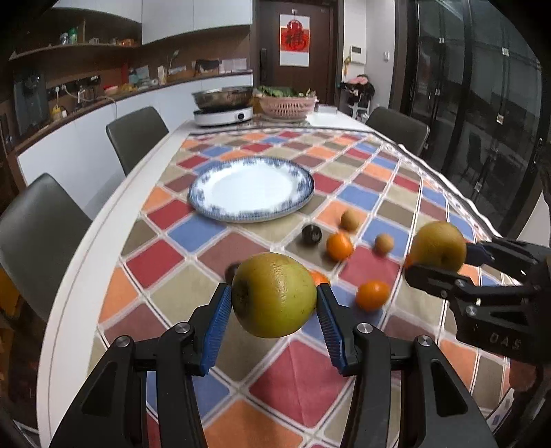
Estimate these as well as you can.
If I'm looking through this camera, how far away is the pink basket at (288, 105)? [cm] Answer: 65.9 centimetres
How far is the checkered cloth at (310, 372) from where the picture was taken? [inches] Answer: 5.9 inches
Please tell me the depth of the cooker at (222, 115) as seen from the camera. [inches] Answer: 26.1 inches
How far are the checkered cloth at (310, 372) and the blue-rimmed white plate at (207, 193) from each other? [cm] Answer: 30.2 centimetres
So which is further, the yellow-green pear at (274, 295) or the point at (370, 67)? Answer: the point at (370, 67)
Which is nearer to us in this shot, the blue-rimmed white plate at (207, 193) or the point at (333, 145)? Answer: the blue-rimmed white plate at (207, 193)
